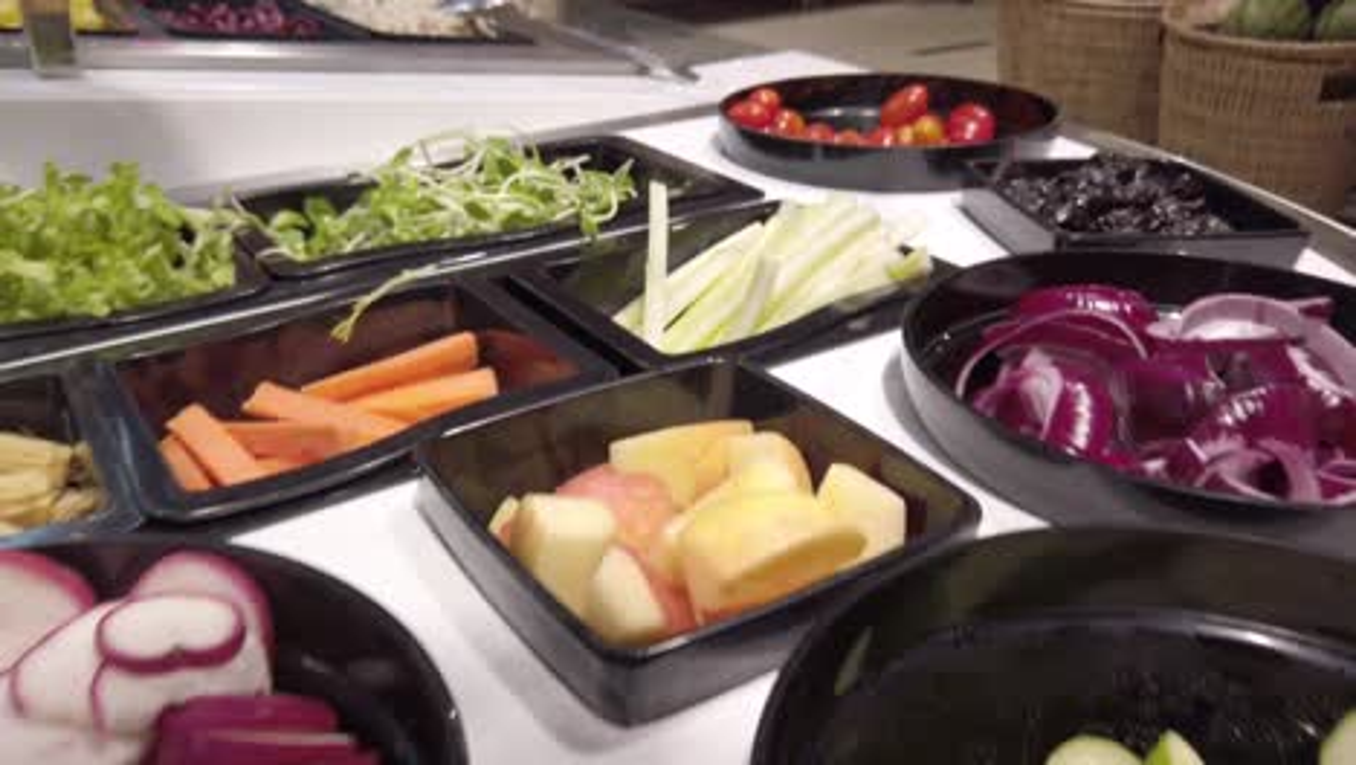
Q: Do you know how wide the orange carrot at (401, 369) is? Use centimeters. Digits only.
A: 1.4
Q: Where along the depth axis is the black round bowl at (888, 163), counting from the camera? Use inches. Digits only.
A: 41.9
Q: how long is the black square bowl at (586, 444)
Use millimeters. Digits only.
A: 207
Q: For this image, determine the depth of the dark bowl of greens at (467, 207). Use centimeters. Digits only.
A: 99.6
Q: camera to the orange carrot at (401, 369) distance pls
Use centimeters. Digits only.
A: 87.1
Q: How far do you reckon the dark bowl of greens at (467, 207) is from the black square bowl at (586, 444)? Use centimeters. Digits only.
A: 26.0
